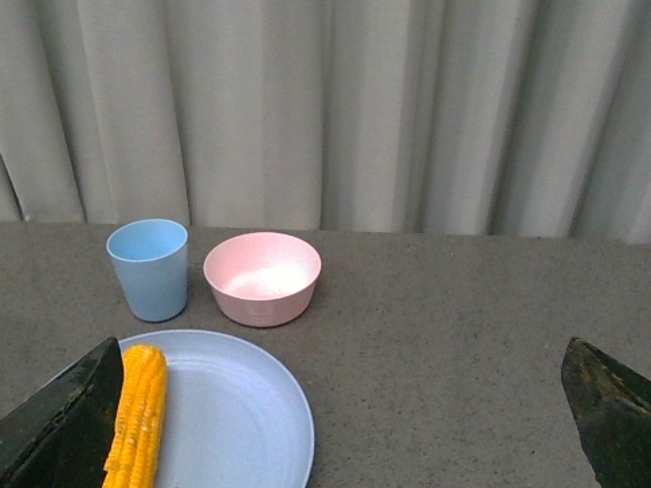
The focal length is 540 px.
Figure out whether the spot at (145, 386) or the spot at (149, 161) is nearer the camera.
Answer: the spot at (145, 386)
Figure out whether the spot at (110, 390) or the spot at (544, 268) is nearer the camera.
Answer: the spot at (110, 390)
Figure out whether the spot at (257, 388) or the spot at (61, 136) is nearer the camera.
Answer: the spot at (257, 388)
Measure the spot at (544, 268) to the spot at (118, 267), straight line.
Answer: approx. 0.470 m
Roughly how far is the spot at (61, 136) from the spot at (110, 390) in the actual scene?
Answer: approx. 0.641 m
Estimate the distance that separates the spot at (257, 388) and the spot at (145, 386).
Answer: approx. 0.093 m
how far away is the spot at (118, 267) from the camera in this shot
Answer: approx. 0.489 m
